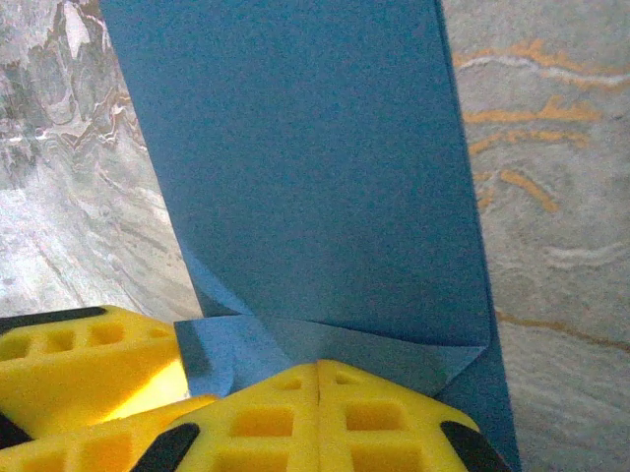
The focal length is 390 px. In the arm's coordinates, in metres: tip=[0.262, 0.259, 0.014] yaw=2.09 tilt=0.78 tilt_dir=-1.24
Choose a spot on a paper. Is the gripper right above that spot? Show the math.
Paper: at (315, 167)
Going straight down, the gripper lands at: (323, 379)
Gap right in the image ~ 0.001 m
Gap up in the image ~ 0.052 m
Image right, in the arm's axes = (cos(yaw), sin(yaw)) = (cos(2.09), sin(2.09)) = (-0.496, 0.868)
Image up, in the arm's axes = (-sin(yaw), cos(yaw)) = (-0.868, -0.496)
Move = gap right * image right + gap up * image up = 0.001 * (-0.496, 0.868) + 0.052 * (-0.868, -0.496) = (-0.046, -0.025) m
New position = tip + move = (0.262, 0.259) + (-0.046, -0.025) = (0.216, 0.234) m
Length of the move = sqrt((-0.046)**2 + (-0.025)**2) = 0.052 m
Lined up (within 0.02 m)? 0.052 >= 0.02, so no
